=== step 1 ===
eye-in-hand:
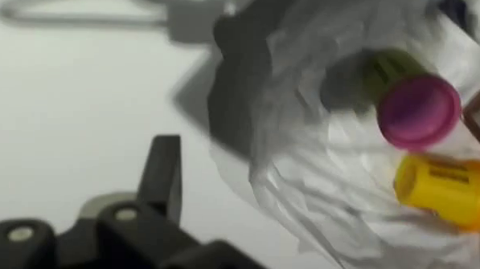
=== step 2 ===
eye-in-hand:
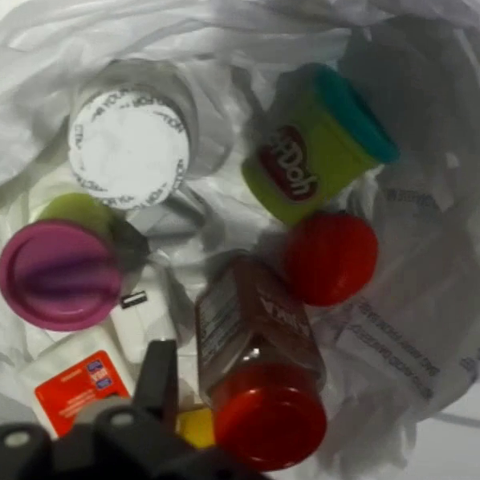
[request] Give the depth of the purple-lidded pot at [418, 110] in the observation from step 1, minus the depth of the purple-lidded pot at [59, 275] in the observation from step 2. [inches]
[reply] 4.3
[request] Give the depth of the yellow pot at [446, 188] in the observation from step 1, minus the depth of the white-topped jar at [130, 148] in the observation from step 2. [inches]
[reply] 8.5
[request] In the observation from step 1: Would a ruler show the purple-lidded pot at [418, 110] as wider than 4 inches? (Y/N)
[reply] N.
